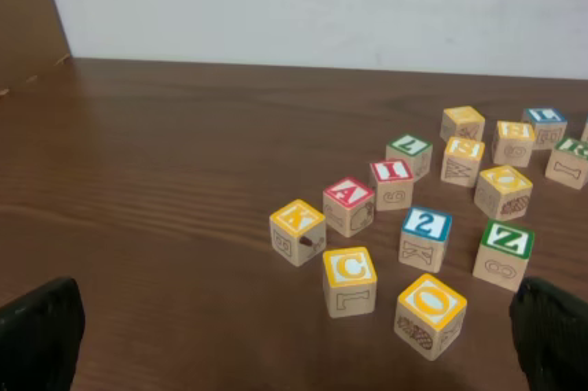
Prompt: In this image, is the cube at (432, 306) narrower than 2 centimeters? True or false?
Response: false

Prompt: distance from camera to the cube at (432, 306)? (in cm) Digits only.
Response: 25.2

Prompt: What's the camera's distance to the green block at (507, 238)? (in cm) Digits only.
Response: 29.3

Prompt: Let me check the distance from the cube at (432, 306) to the green block at (507, 238). (in cm) Digits only.
Response: 8.1

